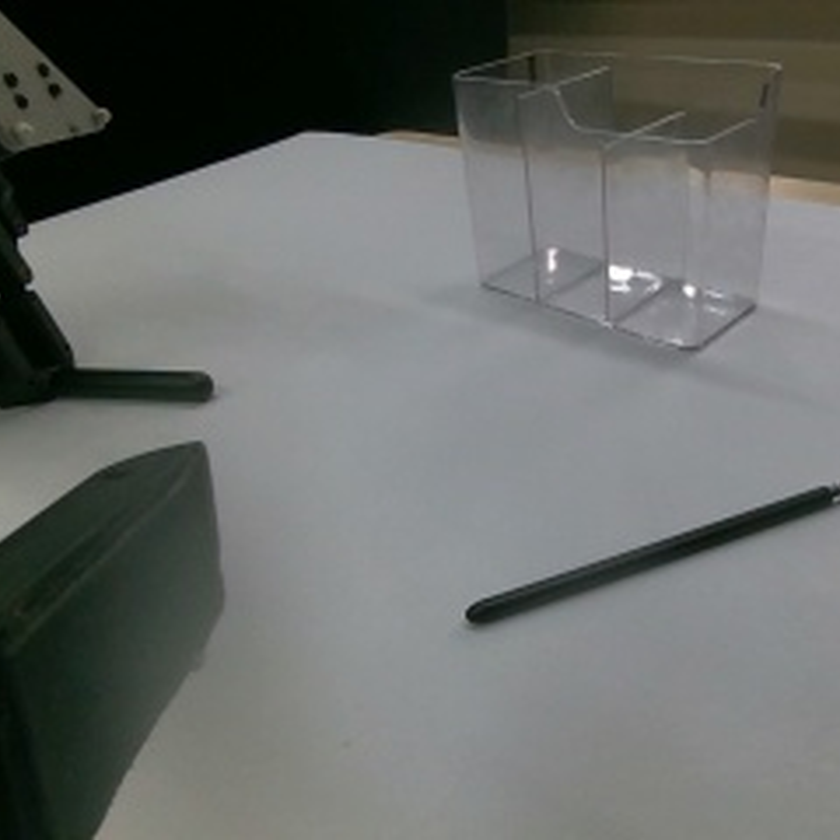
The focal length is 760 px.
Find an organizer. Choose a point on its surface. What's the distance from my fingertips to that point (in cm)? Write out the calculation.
Where the fingertips would meet: pixel (576, 462), depth ≈ 11.2 cm
Organizer: pixel (614, 141), depth ≈ 28.2 cm
Forward = object depth - fingertip depth = 28.2 - 11.2 = 17.0 cm
Right of the fingertips ≈ 2.7 cm
Down from the fingertips ≈ -10.9 cm
Straight-line distance = √(forward² + right² + down²) = √(17.0² + 2.7² + (-10.9)²) = 20.4 cm
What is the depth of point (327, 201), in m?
0.521
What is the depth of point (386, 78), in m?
1.168
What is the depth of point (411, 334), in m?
0.347
